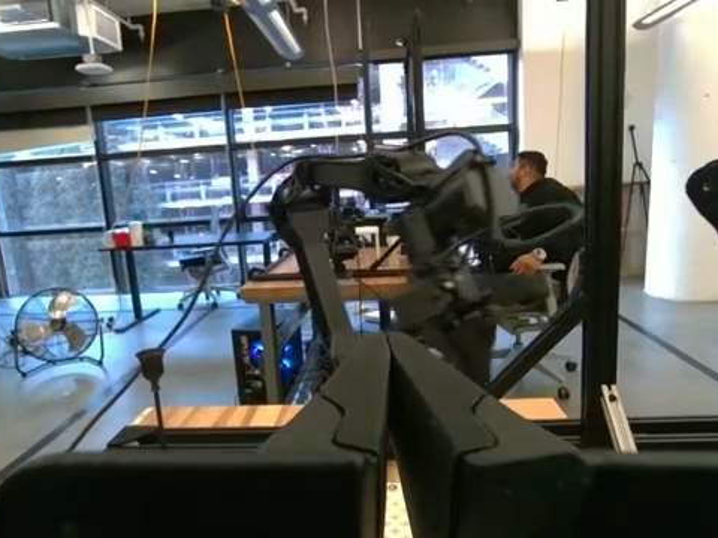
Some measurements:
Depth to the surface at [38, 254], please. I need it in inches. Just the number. 186.4
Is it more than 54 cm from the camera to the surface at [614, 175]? yes
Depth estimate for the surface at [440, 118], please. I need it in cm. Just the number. 454.7
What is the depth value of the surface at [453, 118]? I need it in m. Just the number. 4.533
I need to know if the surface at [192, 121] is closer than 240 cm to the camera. no
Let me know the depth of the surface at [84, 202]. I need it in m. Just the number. 4.633
